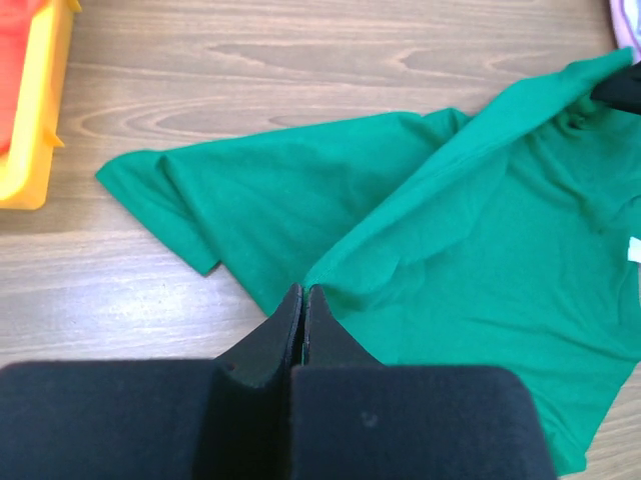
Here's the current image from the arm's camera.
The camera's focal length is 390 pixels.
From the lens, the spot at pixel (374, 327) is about three hundred twenty-two millimetres away.
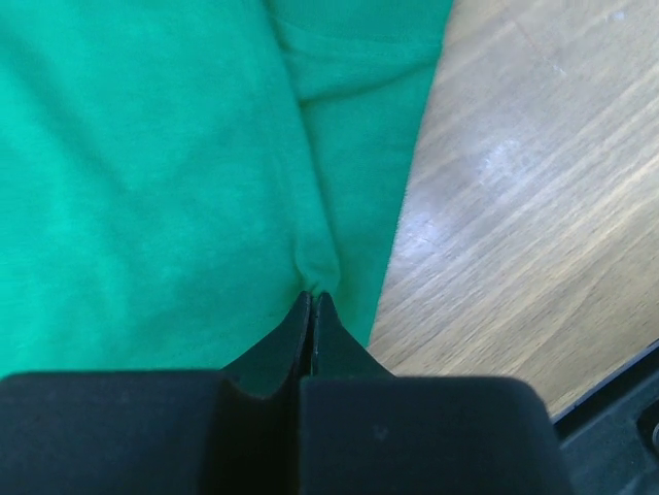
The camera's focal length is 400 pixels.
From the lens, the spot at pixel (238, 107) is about one hundred forty-one millimetres away.
